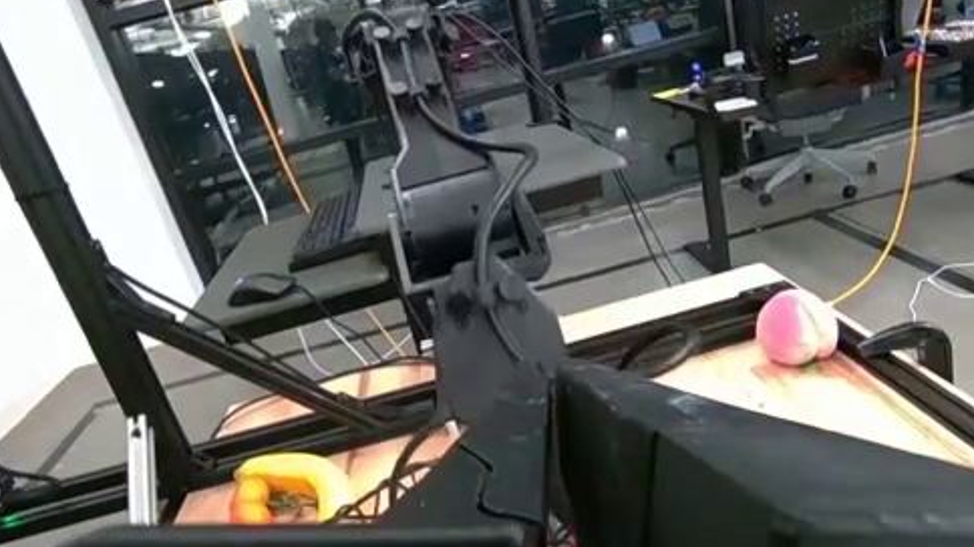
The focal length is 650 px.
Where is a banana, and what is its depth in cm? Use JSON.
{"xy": [300, 473], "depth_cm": 66.0}
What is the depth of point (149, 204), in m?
3.504
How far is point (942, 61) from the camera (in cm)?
230.1
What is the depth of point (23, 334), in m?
3.040
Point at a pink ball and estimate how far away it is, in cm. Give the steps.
Position in the image: (795, 326)
Opposite edges: (797, 290), (797, 365)
Size in pixels = 365 − 290 = 75 px
Actual size ≈ 7.6 cm
Distance = focal length × actual size / size in pixels = 650 × 7.6 / 75 = 65.9 cm
